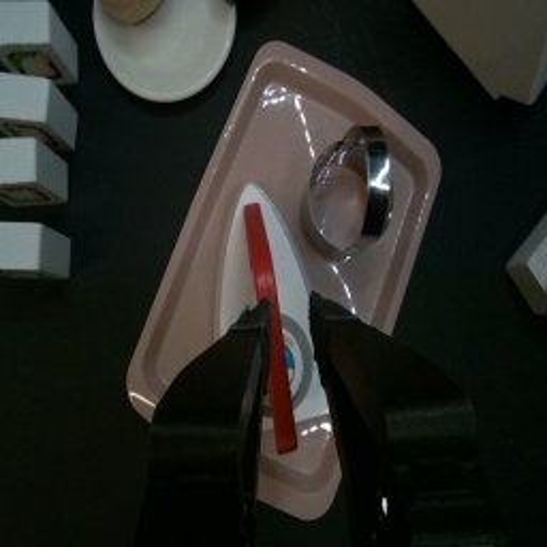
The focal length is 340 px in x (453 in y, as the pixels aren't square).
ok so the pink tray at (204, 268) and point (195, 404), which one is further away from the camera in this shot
The pink tray at (204, 268).
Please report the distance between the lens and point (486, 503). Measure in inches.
Around 2.6 in.
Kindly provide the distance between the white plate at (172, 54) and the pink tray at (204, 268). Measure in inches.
Around 4.8 in.
